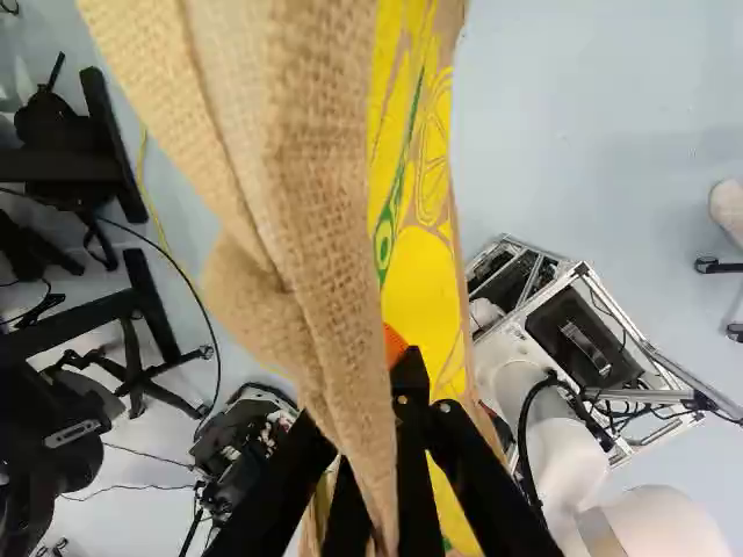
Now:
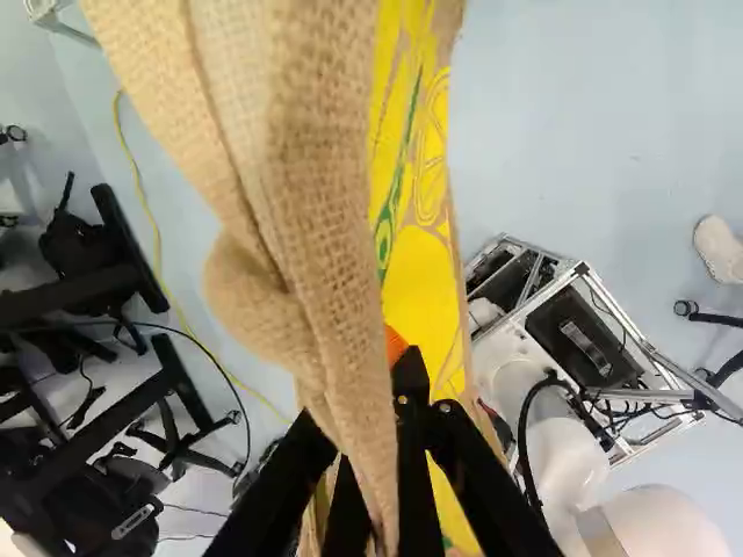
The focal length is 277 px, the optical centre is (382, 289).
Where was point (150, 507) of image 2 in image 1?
[95, 423]
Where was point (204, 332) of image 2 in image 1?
[184, 253]
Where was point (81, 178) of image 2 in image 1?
[72, 61]
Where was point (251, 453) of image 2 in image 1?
[219, 395]
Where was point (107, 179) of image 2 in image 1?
[99, 63]
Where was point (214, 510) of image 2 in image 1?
[172, 457]
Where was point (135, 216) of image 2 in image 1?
[123, 109]
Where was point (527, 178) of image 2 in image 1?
[559, 105]
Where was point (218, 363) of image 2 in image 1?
[195, 291]
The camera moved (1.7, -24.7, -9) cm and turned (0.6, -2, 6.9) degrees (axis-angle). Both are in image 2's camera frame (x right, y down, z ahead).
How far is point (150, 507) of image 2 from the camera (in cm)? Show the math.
In image 1: (95, 423)
Lens distortion: too large to triangulate
Depth by eye ≈ 95.0 cm
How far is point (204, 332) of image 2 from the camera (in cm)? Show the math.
In image 1: (184, 253)
Lens distortion: small
With the camera's turn undone = (184, 253) rotated by (-0.6, 2, -6.9) degrees = (196, 280)
Shift in y = 280 - 332 = -52 px
Pixels from centre = 280 - 289 = -9 px
Depth = (focal length * move down - pixels from centre * move ahead) / shift = (277 * (-24.7) - (-9) * (-9)) / (-52) = (-6841.9 - 81) / (-52) = -6922.9 / (-52) = 133.1 cm
